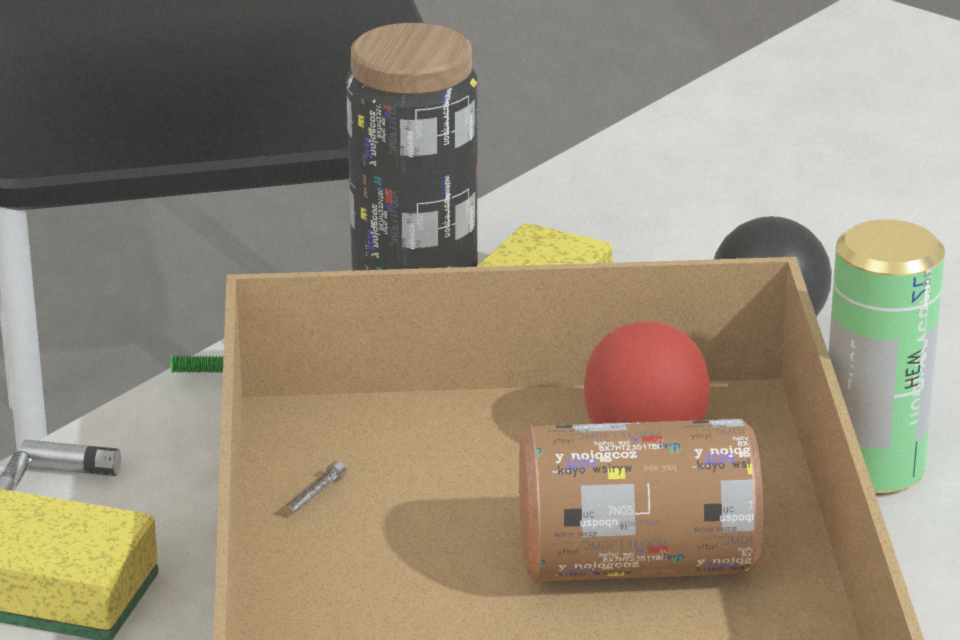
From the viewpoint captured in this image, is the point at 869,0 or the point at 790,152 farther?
the point at 869,0

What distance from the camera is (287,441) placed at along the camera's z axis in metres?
1.450

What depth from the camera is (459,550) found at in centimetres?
136.4

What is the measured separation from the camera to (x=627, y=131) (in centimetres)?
177.5

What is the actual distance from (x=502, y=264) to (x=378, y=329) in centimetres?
11.3

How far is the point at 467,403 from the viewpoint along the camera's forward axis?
58.37 inches

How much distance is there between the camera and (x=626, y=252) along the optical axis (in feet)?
5.364

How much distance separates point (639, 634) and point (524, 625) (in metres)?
0.054

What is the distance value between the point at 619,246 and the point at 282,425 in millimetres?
275

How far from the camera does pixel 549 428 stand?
4.345 ft

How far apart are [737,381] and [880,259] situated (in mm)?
176

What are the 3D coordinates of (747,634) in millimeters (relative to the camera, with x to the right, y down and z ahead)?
(125, 147, 1303)

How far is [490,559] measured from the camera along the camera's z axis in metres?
1.357

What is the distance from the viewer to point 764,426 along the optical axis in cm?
146.2

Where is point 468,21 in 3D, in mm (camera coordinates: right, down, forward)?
(-16, -406, 3788)

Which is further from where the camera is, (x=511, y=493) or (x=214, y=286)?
(x=214, y=286)

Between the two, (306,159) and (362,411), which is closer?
(362,411)
